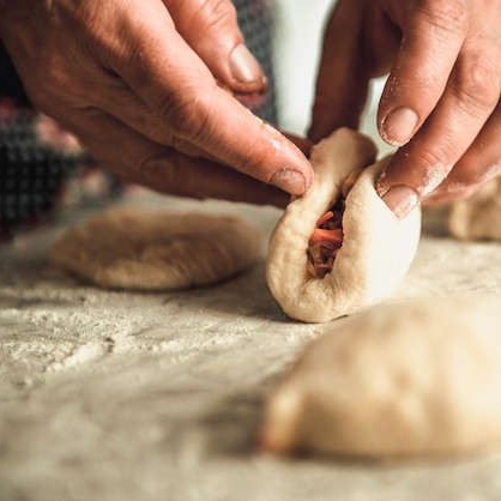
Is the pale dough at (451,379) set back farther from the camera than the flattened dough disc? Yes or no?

No

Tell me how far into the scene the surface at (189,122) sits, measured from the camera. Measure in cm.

37.6 centimeters

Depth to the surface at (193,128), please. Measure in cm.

37.7 centimeters

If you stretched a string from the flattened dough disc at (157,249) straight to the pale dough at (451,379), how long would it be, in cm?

18.2 centimeters

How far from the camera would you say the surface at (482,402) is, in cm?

29.8 centimeters

